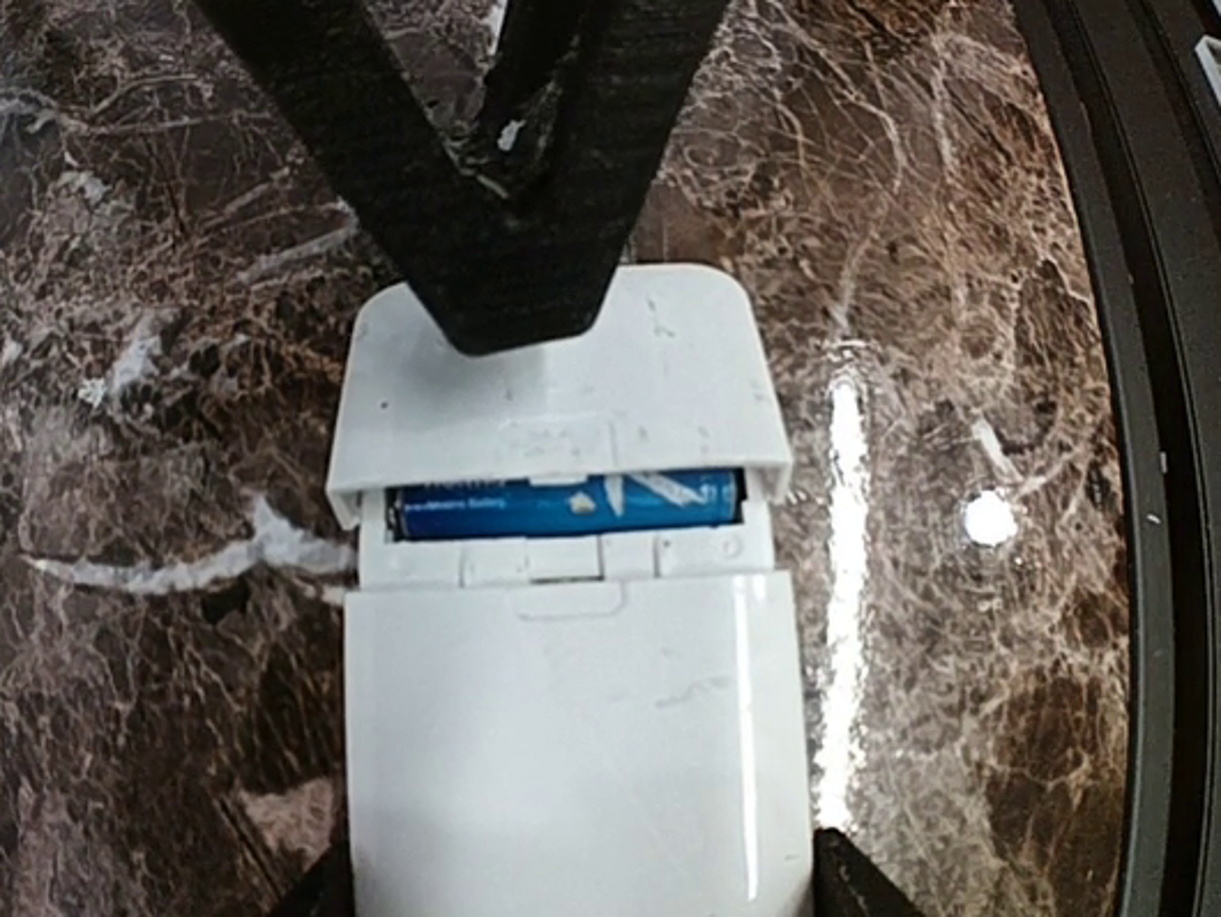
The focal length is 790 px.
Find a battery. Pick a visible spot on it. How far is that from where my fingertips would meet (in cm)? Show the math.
Where the fingertips would meet: at (589, 878), depth ≈ 9.2 cm
Battery: at (660, 501), depth ≈ 9.5 cm
Forward = object depth - fingertip depth = 9.5 - 9.2 = 0.3 cm
Right of the fingertips ≈ 0.8 cm
Down from the fingertips ≈ -4.9 cm
Straight-line distance = sqrt(forward^2 + right^2 + down^2) = sqrt(0.3^2 + 0.8^2 + (-4.9)^2) = 5.0 cm
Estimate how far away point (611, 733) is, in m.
0.085
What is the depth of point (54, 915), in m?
0.093
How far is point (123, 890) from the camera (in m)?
0.095
